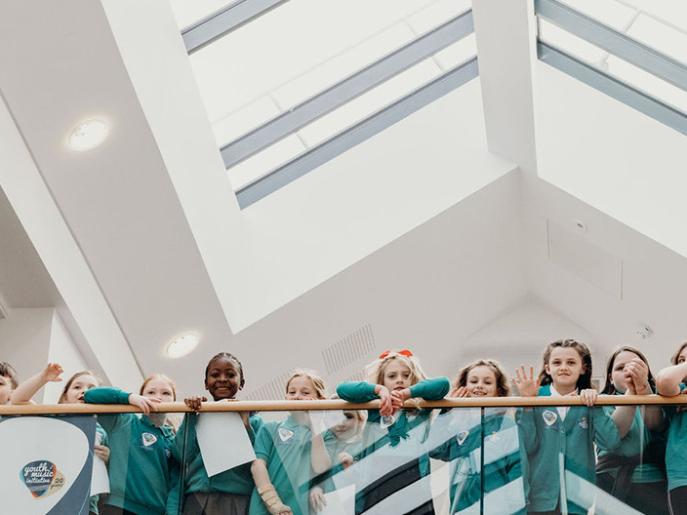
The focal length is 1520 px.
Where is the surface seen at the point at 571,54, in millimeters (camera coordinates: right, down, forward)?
(1954, -1748, 12987)

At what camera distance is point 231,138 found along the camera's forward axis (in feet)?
42.2

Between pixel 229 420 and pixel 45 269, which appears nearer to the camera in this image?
pixel 229 420

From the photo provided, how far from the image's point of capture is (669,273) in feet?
43.4

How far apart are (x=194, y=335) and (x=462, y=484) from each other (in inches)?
246

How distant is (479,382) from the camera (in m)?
7.53

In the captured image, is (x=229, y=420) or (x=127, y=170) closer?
(x=229, y=420)

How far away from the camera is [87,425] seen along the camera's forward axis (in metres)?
7.66

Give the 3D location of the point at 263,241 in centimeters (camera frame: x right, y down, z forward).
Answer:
(-70, -14, 1357)

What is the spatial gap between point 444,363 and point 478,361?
863cm

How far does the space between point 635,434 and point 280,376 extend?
7.91 metres

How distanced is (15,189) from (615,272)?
6205 mm

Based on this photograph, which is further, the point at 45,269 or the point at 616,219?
the point at 616,219

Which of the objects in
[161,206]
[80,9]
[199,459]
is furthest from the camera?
[161,206]

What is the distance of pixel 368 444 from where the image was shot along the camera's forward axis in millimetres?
7332

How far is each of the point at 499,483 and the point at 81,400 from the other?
226cm

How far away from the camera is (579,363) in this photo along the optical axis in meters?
7.40

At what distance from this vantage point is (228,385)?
7.84m

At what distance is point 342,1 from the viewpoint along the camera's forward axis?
40.1 ft

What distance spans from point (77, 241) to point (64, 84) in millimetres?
1813

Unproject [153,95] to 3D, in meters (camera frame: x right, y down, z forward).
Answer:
(-1.32, -1.14, 10.81)

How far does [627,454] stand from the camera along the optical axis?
702 cm

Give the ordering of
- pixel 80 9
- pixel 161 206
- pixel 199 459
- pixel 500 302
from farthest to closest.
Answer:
pixel 500 302 > pixel 161 206 > pixel 80 9 > pixel 199 459
